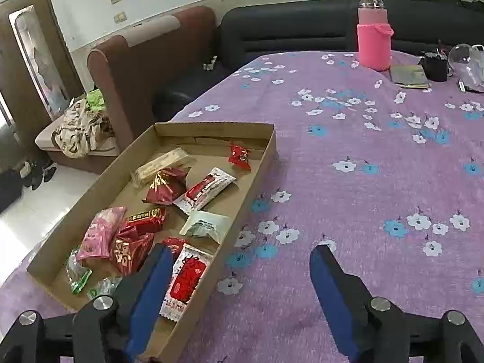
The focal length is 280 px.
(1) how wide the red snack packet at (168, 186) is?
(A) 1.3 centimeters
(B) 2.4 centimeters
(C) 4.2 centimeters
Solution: C
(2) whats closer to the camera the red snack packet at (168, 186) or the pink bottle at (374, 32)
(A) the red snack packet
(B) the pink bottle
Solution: A
